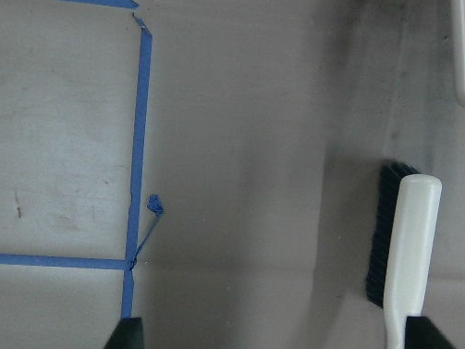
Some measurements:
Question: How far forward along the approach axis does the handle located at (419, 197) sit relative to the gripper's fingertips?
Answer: Roughly 217 mm

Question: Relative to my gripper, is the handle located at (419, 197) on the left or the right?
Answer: Right

